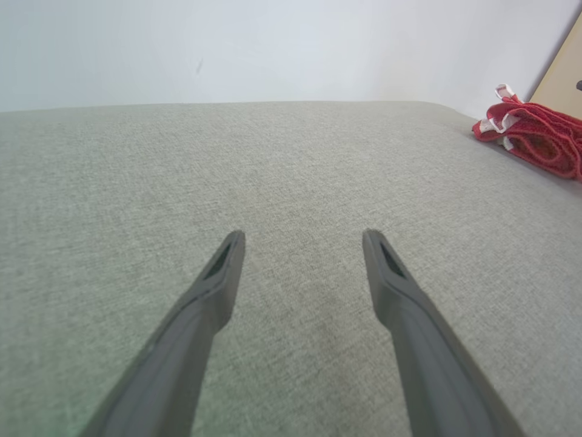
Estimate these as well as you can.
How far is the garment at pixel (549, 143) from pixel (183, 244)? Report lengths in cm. Around 36.9 centimeters.
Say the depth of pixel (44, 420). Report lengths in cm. Around 7.6 centimeters.
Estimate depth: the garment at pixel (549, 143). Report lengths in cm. About 29.5 centimeters from the camera.
